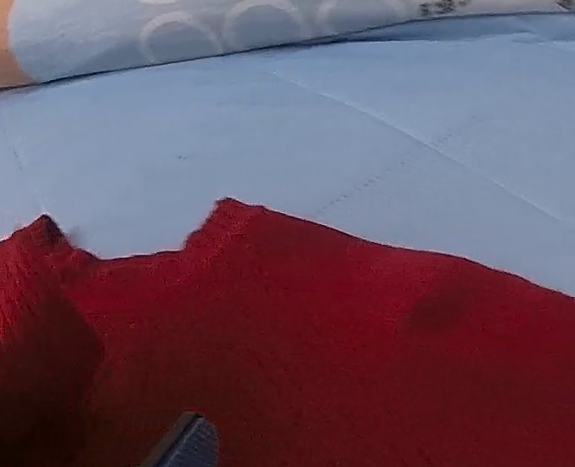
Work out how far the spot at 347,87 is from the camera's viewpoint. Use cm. 44.4 cm
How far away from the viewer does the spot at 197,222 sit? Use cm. 34.3 cm
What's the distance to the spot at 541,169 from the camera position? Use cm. 31.9 cm
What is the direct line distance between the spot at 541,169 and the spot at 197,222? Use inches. 9.1 in
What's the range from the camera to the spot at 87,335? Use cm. 24.0 cm
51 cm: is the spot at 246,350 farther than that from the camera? no
